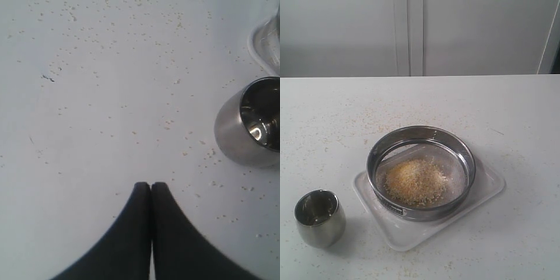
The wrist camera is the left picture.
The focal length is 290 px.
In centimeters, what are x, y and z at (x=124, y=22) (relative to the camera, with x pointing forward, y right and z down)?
(33.5, -1.9, -13.9)

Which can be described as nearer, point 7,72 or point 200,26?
point 7,72

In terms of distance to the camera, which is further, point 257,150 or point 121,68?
point 121,68

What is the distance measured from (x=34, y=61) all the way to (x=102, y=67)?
7.4 centimetres

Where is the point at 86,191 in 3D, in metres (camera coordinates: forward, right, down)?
(0.283, -0.052, 0.050)

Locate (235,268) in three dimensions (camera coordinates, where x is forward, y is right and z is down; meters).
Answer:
(0.063, 0.021, 0.028)

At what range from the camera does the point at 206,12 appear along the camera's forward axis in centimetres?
34.5

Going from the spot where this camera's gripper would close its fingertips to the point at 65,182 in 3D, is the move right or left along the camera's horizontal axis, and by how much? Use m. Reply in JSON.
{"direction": "left", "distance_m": 0.077}

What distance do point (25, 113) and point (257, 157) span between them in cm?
22.8

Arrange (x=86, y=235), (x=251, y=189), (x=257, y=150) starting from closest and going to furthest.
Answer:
(x=257, y=150), (x=86, y=235), (x=251, y=189)

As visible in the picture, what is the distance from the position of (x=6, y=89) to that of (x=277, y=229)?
310 mm

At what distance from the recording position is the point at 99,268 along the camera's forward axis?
0.064 m

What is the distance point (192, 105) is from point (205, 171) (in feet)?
0.242

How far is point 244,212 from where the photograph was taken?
0.945 ft

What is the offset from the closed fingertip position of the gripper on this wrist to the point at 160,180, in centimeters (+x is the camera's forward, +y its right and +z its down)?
(17.0, 1.7, 1.4)

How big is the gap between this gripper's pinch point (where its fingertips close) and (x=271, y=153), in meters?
0.147

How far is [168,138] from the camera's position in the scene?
11.93 inches

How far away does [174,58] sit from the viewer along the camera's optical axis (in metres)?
0.327

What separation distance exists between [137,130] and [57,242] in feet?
0.427

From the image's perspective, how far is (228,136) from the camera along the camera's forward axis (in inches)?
10.14

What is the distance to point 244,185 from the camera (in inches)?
11.62

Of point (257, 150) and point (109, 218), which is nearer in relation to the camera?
point (257, 150)

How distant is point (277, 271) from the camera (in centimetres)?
27.6

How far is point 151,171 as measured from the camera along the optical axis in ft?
0.961

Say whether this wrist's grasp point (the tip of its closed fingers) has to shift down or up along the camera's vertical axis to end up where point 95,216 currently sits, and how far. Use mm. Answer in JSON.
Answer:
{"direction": "down", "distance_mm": 46}

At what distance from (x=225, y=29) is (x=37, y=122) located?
24.2 cm

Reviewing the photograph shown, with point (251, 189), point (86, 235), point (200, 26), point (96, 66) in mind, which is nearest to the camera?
point (86, 235)
